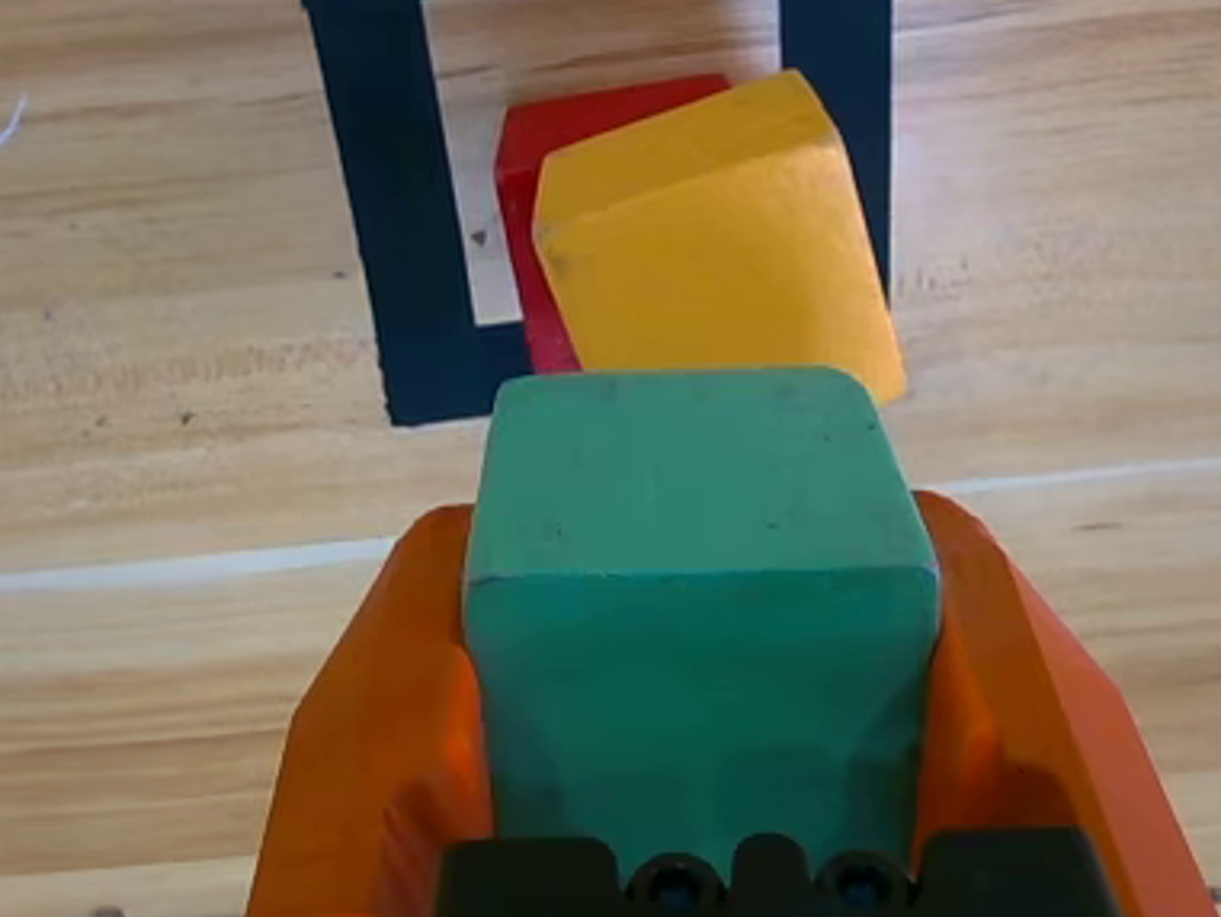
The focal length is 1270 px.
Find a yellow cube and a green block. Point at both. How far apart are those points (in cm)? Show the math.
Yellow cube: at (697, 238), depth ≈ 15.9 cm
Green block: at (706, 601), depth ≈ 10.9 cm
Offset in the image plane ≈ 4.1 cm
Depth offset = 15.9 − 10.9 = 5.0 cm
Total distance = √(offset in the image plane² + depth offset²) = √(4.1² + 5.0²) = 6.5 cm
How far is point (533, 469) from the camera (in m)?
0.120
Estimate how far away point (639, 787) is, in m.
0.118
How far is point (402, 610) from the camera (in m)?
0.117
